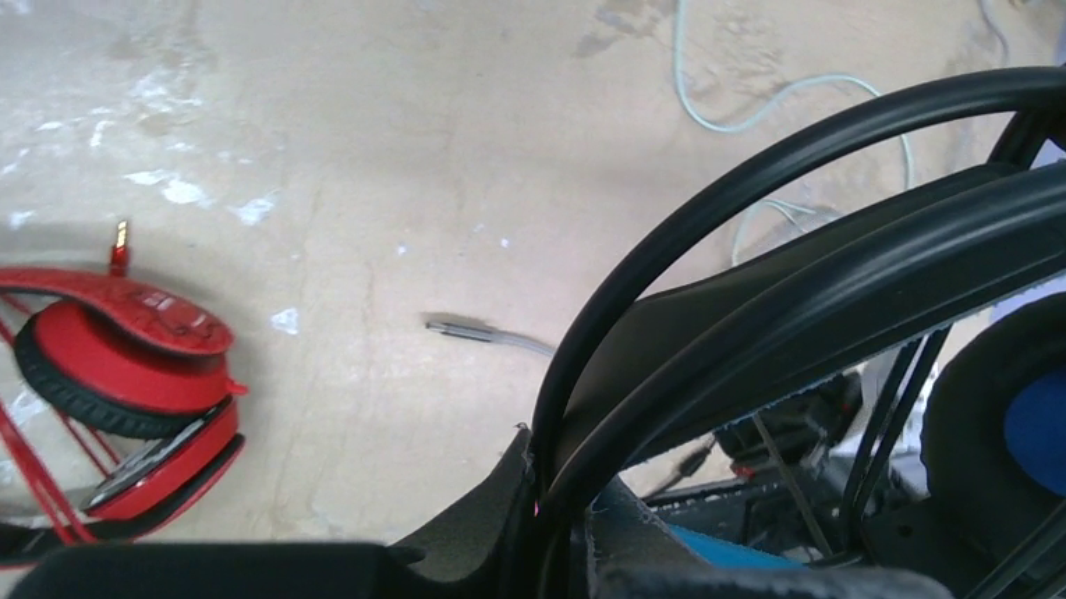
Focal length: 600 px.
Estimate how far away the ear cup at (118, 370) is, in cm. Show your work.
Actual size ≈ 4.4 cm
Edges: (97, 429), (130, 339)
Size in pixels = √((130 - 97)² + (429 - 339)²) = 96 px
Distance = focal length · actual size / size in pixels = 600 · 4.4 / 96 = 27.5 cm
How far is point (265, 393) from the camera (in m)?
0.385
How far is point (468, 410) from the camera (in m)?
0.455
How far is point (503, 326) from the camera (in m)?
0.449
